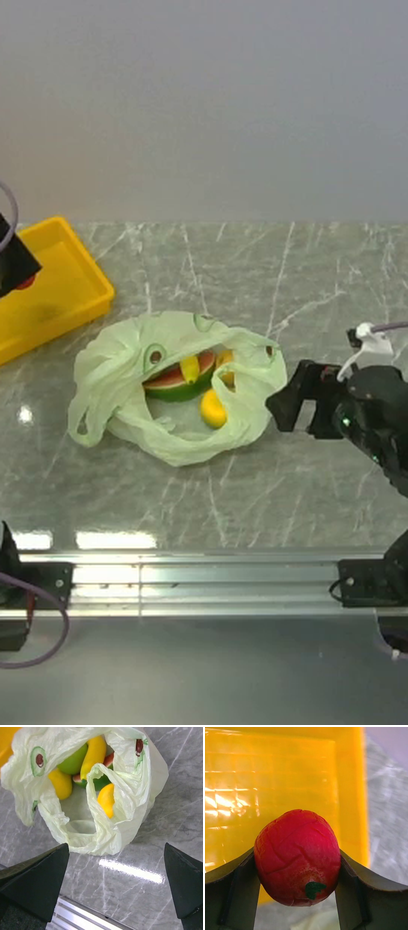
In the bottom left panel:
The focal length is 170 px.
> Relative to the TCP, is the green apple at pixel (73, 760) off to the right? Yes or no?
no
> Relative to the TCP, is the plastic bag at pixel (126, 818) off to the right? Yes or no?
yes
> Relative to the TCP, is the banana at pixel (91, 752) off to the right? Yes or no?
no
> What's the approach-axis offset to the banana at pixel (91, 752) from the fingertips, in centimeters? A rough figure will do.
Close to 23 cm.
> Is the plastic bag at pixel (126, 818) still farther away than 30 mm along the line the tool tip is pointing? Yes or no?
yes
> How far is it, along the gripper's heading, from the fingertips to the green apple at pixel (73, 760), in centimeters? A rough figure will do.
I'd say 25 cm.
